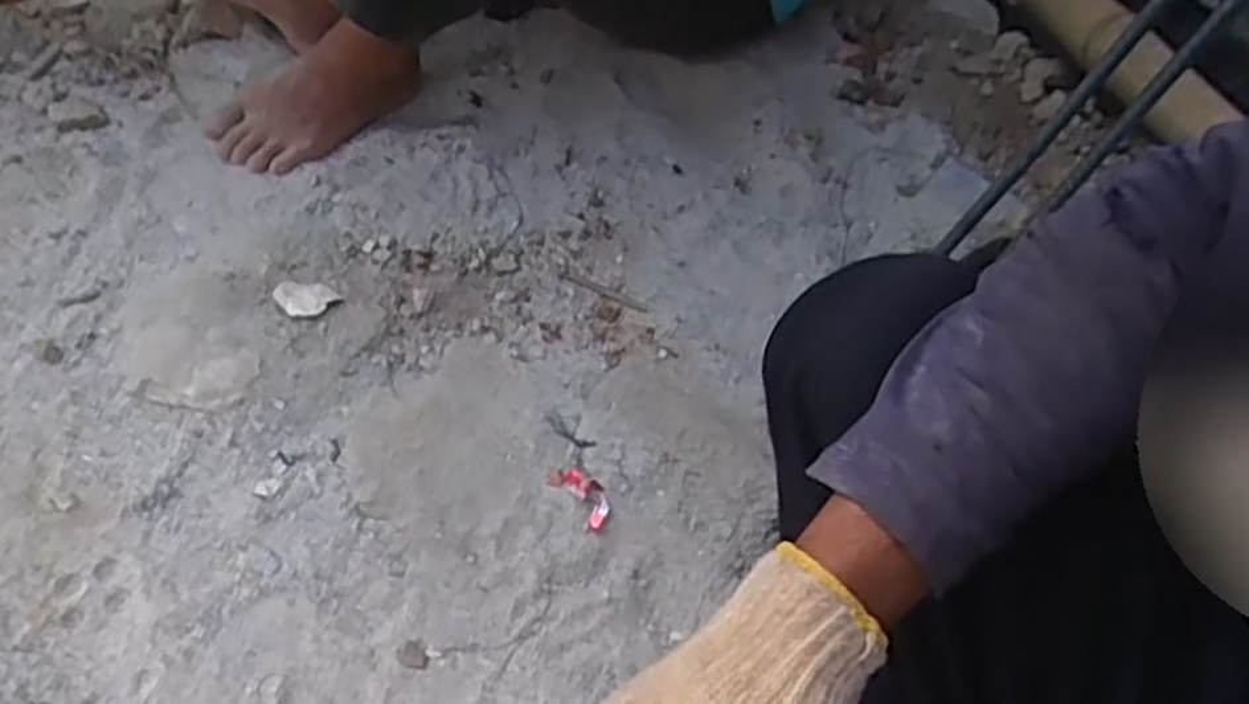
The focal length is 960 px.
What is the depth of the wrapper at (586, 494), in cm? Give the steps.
Edges: (553, 471), (602, 529)
Physical size ≈ 6.0 cm
Size in pixels = √((602 − 553)² + (529 − 471)²) = 76 px
Depth = focal length × physical size / size in pixels = 960 × 6.0 / 76 = 75.8 cm
